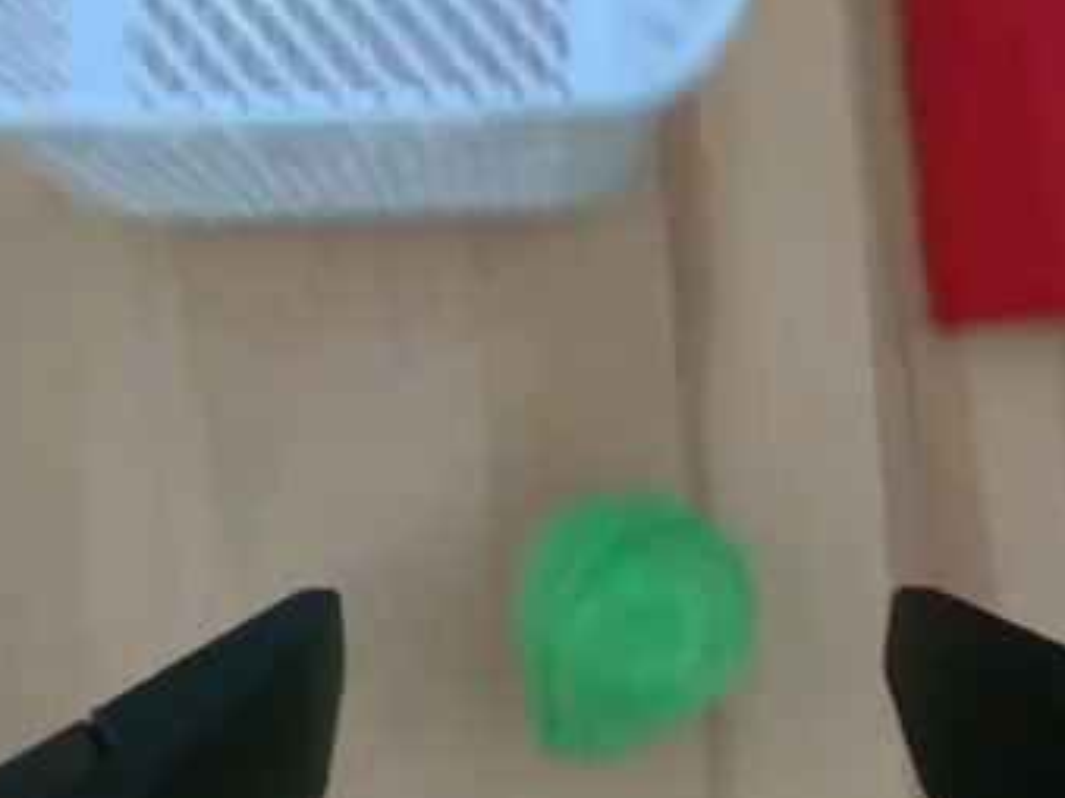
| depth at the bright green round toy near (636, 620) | 20 cm |
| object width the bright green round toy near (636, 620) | 5 cm |
